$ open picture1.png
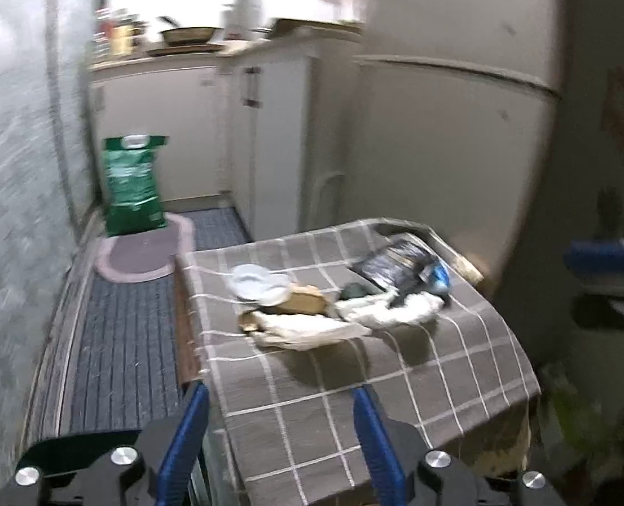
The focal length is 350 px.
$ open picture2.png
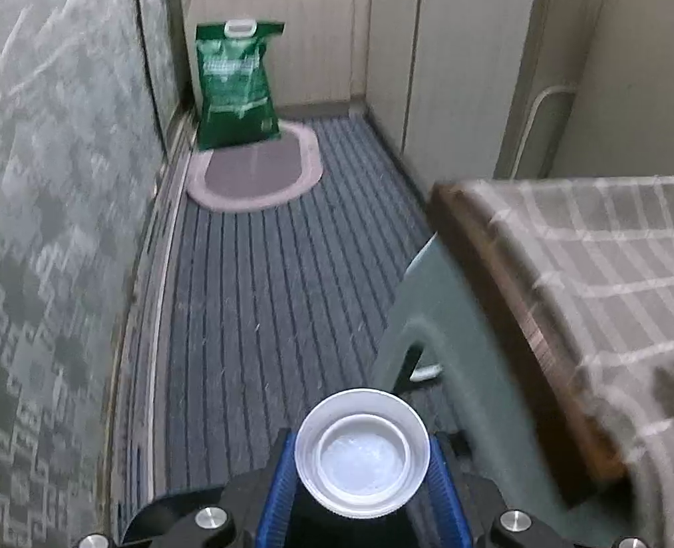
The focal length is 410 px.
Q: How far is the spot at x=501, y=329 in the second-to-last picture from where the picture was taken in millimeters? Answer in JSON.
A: {"result_mm": 285}
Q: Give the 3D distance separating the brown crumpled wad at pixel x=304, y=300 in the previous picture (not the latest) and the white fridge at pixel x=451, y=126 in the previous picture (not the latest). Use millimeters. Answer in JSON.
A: {"result_mm": 290}
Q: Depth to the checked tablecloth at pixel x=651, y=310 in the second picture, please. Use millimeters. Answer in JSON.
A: {"result_mm": 171}
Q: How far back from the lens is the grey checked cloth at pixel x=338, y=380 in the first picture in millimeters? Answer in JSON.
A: {"result_mm": 220}
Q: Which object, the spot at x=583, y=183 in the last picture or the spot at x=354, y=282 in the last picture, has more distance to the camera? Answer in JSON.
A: {"result": "spot at x=354, y=282 in the last picture"}
